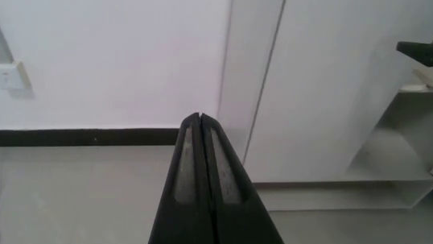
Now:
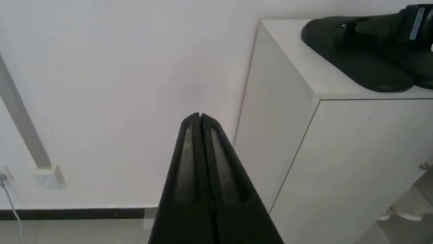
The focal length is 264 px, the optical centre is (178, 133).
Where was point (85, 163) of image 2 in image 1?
[53, 56]
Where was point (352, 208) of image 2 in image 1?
[384, 28]
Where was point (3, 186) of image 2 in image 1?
out of view
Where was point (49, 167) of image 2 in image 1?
[11, 61]
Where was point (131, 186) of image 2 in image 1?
[110, 95]
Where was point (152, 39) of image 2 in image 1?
out of view
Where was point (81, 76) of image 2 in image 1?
out of view
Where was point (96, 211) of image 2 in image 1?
[72, 134]
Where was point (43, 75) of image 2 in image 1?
out of view
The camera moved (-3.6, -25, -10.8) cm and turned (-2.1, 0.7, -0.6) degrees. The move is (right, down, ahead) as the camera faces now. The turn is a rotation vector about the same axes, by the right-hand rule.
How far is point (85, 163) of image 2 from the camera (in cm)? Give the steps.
In image 1: (53, 56)
Lens distortion: small
Corrected for the turn = (53, 56) rotated by (2.1, -0.7, 0.6) degrees = (48, 44)
Shift in y = 44 - 163 = -119 px
Pixels from centre = 44 - 133 = -89 px
Depth = (focal length × move down - pixels from centre × move ahead) / shift = (264 × (-25) - (-89) × (-10.8)) / (-119) = (-6600 - 961.2) / (-119) = -7561.2 / (-119) = 63.5 cm
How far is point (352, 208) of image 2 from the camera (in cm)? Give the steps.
In image 1: (384, 28)
Lens distortion: small
Corrected for the turn = (384, 28) rotated by (2.1, -0.7, 0.6) degrees = (383, 20)
Shift in y = 20 - 208 = -188 px
Pixels from centre = 20 - 133 = -113 px
Depth = (focal length × move down - pixels from centre × move ahead) / shift = (264 × (-25) - (-113) × (-10.8)) / (-188) = (-6600 - 1220.4) / (-188) = -7820.4 / (-188) = 41.6 cm
